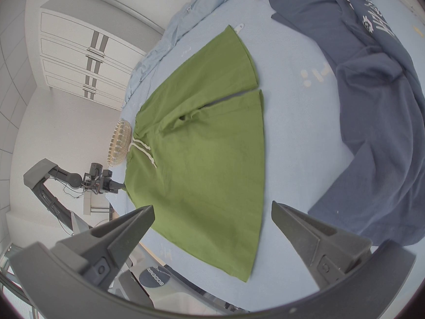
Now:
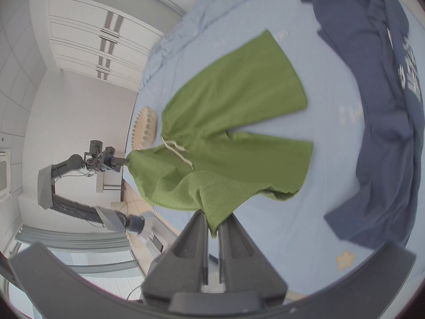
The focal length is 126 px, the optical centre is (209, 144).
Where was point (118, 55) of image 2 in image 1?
[103, 74]
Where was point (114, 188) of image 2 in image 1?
[103, 211]
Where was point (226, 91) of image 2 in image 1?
[185, 88]
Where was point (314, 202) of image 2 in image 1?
[291, 194]
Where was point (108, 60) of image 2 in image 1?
[94, 79]
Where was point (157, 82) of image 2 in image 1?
[135, 97]
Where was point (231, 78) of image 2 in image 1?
[190, 75]
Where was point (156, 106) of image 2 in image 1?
[133, 119]
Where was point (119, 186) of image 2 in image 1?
[107, 208]
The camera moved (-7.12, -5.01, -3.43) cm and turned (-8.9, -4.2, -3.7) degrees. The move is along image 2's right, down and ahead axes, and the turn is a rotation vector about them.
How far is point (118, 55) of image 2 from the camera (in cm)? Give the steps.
In image 1: (103, 74)
Lens distortion: too large to triangulate
Estimated depth ≈ 123.6 cm
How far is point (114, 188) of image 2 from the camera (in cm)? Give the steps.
In image 1: (103, 211)
Lens distortion: too large to triangulate
Estimated depth ≈ 284.0 cm
